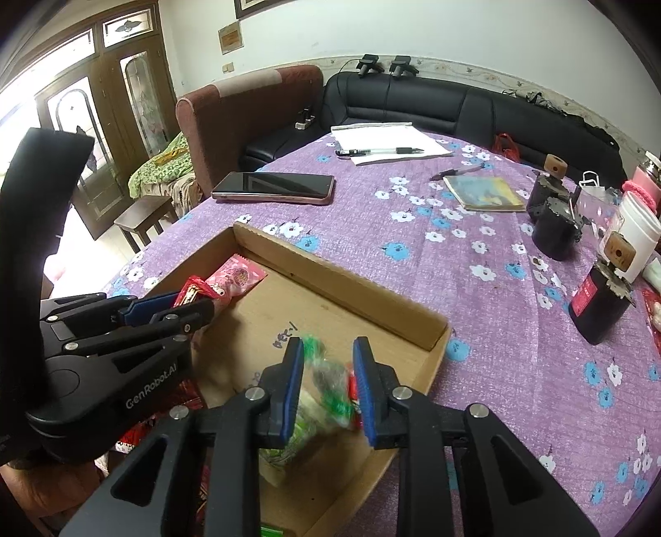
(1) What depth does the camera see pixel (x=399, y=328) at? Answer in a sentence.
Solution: The z-distance from the camera to pixel (x=399, y=328) is 16.4 cm.
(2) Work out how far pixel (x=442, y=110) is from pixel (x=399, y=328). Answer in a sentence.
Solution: Going straight from pixel (x=442, y=110) to pixel (x=399, y=328) covers 127.1 cm.
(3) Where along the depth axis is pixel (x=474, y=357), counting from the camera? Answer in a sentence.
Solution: The estimated depth of pixel (x=474, y=357) from the camera is 15.5 cm.
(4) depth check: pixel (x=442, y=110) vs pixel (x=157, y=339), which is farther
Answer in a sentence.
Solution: In this photo, of pixel (x=442, y=110) and pixel (x=157, y=339), the more distant one is pixel (x=442, y=110).
